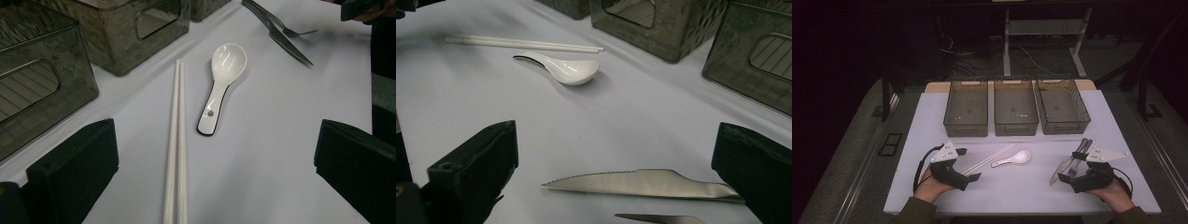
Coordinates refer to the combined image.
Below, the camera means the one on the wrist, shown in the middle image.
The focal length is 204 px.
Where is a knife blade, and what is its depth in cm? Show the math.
Position in the image: (643, 183)
Endpoints: (640, 195), (641, 169)
Apparent size = sqrt((641 - 640)^2 + (195 - 169)^2) = 26 px
Physical size ≈ 1.9 cm
Distance = focal length * physical size / apparent size = 204 * 1.9 / 26 = 14.9 cm
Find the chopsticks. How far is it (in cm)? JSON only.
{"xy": [527, 44], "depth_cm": 29.4}
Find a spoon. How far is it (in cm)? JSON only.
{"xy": [566, 67], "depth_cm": 22.7}
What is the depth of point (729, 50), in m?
0.180
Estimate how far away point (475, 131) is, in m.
0.195
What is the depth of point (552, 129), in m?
0.188
